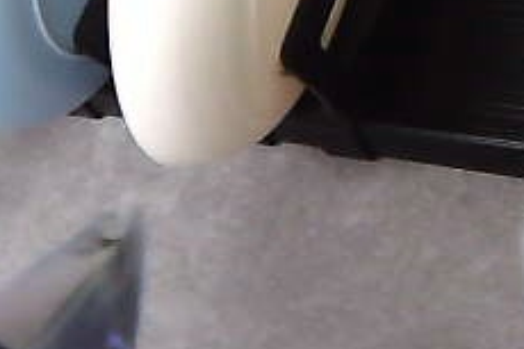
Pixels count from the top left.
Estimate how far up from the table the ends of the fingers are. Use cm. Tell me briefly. The fingertips are 22.0 cm off the table.
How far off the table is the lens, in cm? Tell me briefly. The lens's height over the table is 32.8 cm.
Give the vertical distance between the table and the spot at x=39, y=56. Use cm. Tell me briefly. Measured up from the table, the spot at x=39, y=56 is at 9.9 cm.
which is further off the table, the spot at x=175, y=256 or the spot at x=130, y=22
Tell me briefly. The one that's higher is the spot at x=130, y=22.
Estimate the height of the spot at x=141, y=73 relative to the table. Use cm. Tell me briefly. Measured up from the table, the spot at x=141, y=73 is at 13.9 cm.
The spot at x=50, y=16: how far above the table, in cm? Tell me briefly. Measured up from the table, the spot at x=50, y=16 is at 10.3 cm.
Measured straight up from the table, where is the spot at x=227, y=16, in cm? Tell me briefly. Relative to the table, the height of the spot at x=227, y=16 is 12.6 cm.
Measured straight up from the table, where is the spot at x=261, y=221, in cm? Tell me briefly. Relative to the table, the height of the spot at x=261, y=221 is 0.0 cm.
